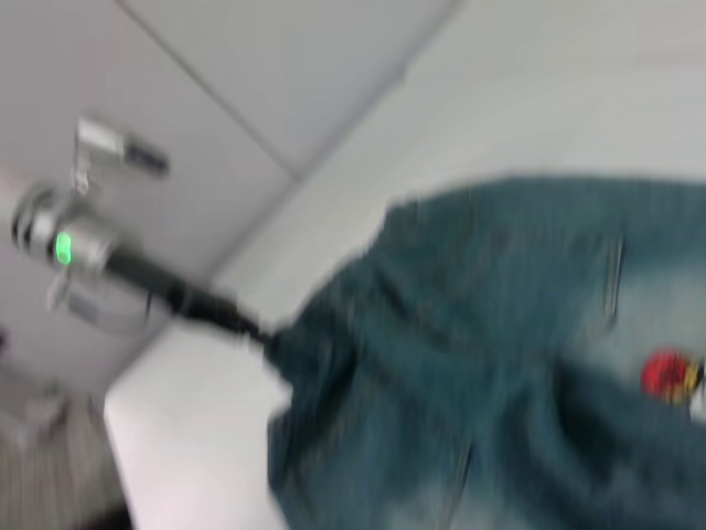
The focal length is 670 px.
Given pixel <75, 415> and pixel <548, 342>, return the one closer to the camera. Pixel <548, 342>
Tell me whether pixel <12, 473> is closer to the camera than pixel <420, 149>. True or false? False
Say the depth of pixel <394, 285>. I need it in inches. 20.4 in
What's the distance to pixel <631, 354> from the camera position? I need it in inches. 14.2 in
